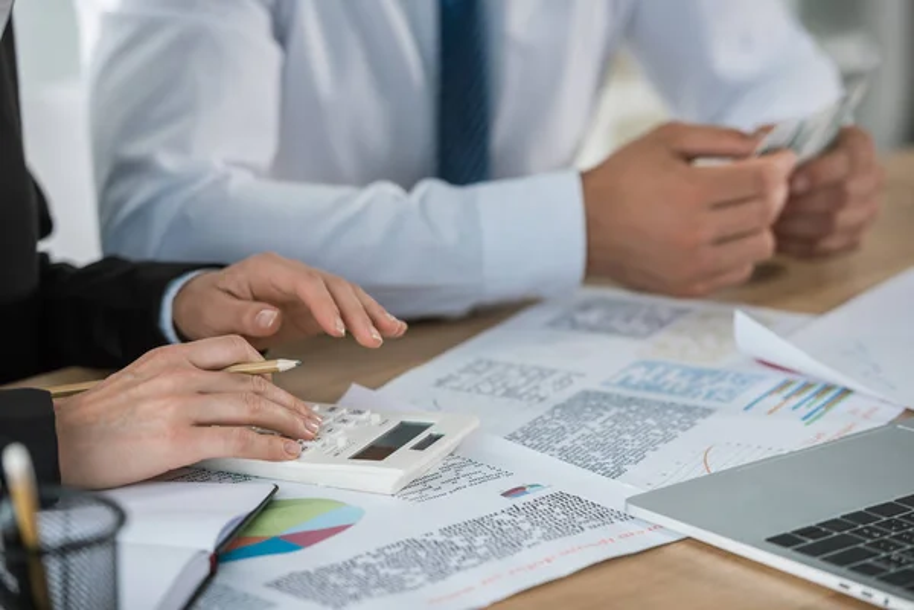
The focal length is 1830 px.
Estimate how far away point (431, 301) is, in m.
1.439
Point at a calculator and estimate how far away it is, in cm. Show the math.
Pixel: (364, 449)
Endpoints: (200, 467), (477, 424)
Apparent size = sqrt((477 - 200)**2 + (467 - 424)**2) = 280 px
Physical size ~ 16.8 cm
Distance = focal length * physical size / apparent size = 1830 * 16.8 / 280 = 109.8 cm
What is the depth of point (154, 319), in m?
1.302
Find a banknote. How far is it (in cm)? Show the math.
Pixel: (814, 127)
Endpoints: (756, 154), (866, 90)
Apparent size = sqrt((866 - 756)**2 + (154 - 90)**2) = 127 px
Physical size ~ 10.5 cm
Distance = focal length * physical size / apparent size = 1830 * 10.5 / 127 = 151.3 cm
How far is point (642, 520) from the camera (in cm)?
104.1
